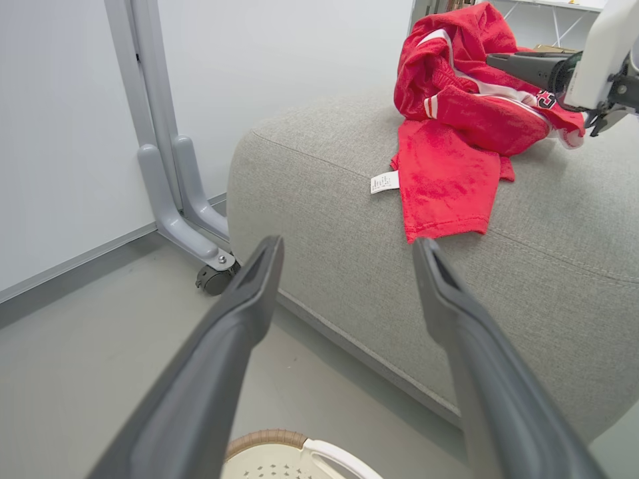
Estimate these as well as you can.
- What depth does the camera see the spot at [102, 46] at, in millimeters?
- Approximately 481 millimeters
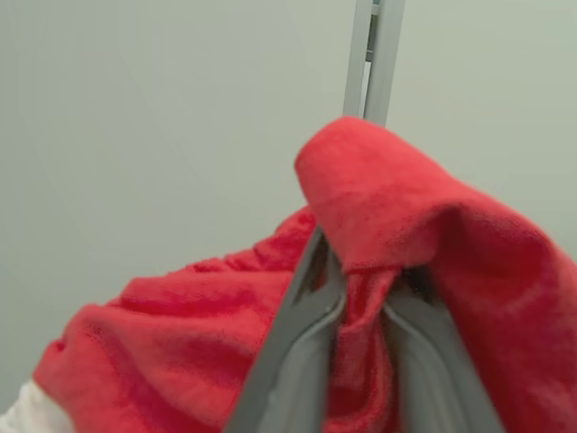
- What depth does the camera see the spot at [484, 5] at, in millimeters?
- Approximately 822 millimeters
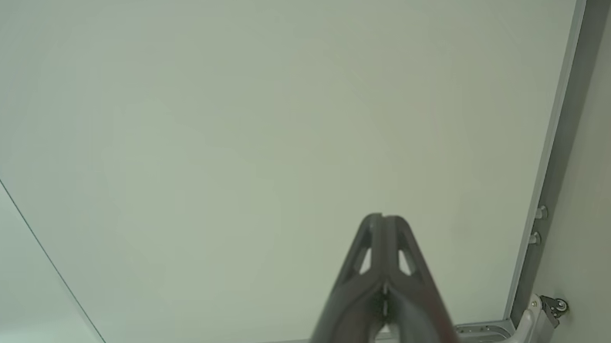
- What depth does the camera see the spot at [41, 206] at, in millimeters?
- Approximately 929 millimeters
